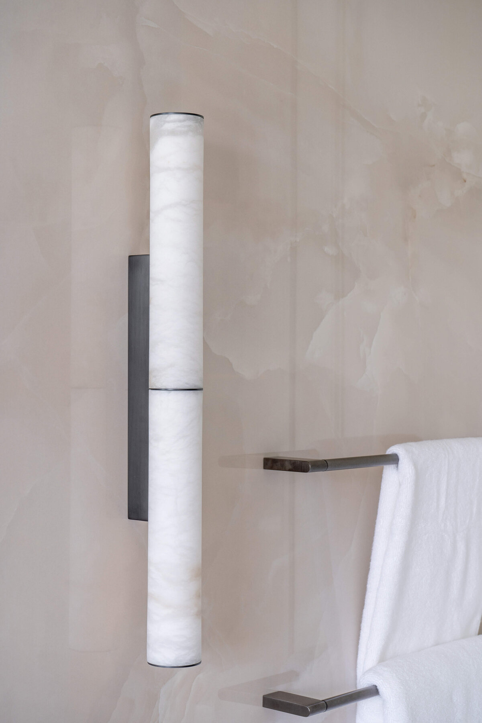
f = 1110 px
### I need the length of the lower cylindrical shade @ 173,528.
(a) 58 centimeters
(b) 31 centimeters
b

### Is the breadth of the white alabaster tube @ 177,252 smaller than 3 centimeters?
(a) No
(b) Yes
a

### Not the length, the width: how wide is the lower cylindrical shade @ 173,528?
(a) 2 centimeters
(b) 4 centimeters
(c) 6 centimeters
c

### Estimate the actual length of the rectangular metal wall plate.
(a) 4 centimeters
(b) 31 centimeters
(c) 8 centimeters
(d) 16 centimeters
b

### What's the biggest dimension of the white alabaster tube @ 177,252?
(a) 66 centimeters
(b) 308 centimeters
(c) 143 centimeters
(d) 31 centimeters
d

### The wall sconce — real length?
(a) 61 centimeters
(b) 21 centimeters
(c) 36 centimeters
a

